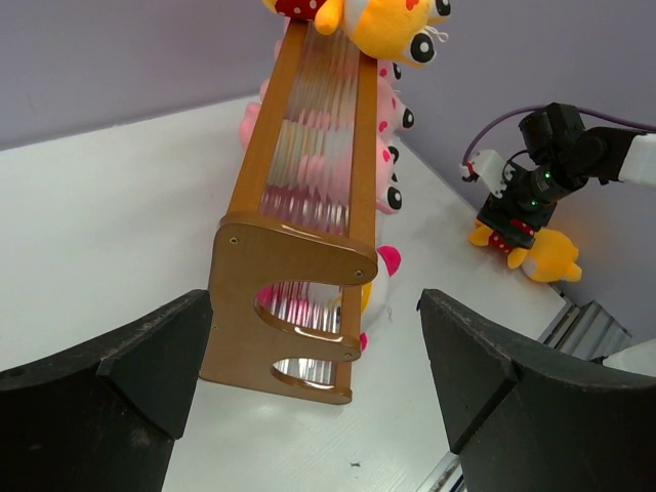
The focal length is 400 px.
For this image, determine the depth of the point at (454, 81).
Roughly 79.5 cm

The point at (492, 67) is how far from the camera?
Roughly 73.4 cm

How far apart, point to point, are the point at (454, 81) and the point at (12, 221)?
Roughly 77.5 cm

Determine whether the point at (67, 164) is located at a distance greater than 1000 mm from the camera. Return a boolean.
False

